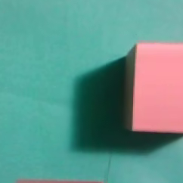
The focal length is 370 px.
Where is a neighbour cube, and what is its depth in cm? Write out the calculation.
Location: (180, 85)
Edge pixels: (175, 132), (178, 43)
Size in pixels = √((178 - 175)² + (132 - 43)²) = 89 px
Real size ≈ 3.1 cm
Distance = focal length · real size / size in pixels = 370 · 3.1 / 89 = 12.9 cm
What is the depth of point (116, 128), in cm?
15.8
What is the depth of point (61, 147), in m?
0.160
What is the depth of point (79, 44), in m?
0.160
